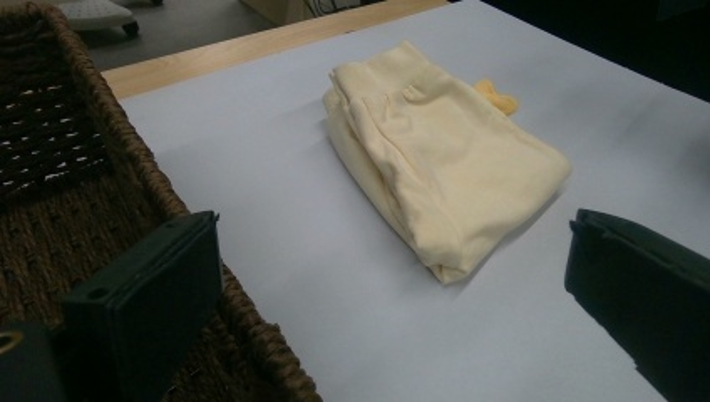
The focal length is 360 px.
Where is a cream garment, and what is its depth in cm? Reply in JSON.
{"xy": [457, 175], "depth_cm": 28.1}
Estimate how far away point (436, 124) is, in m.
0.31
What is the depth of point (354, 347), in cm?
21.5
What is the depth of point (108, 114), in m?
0.16
